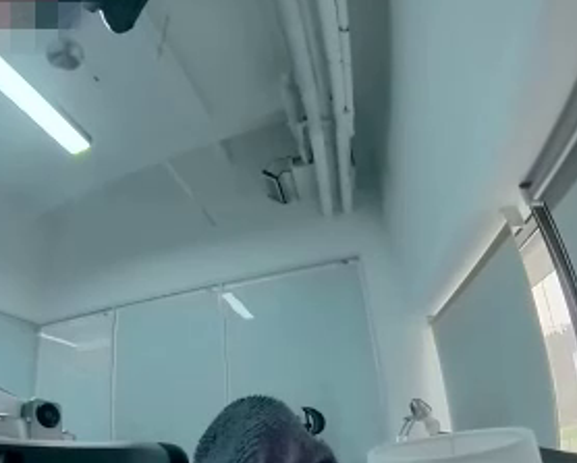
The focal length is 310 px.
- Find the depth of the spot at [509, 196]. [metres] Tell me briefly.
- Relative to the camera, the spot at [509, 196] sits at a depth of 1.11 meters.
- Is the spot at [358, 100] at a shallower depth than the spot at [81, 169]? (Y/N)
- Y
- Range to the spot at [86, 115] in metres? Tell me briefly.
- In camera coordinates, the spot at [86, 115] has a depth of 2.76 meters.
